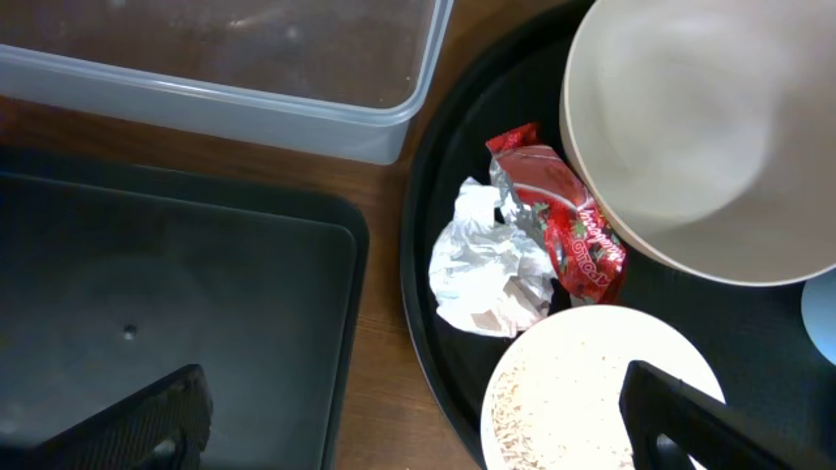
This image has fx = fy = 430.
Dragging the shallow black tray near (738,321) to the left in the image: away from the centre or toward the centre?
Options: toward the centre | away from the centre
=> toward the centre
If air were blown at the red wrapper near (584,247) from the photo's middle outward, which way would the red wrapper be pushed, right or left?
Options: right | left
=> right
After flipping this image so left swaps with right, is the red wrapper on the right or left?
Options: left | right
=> left
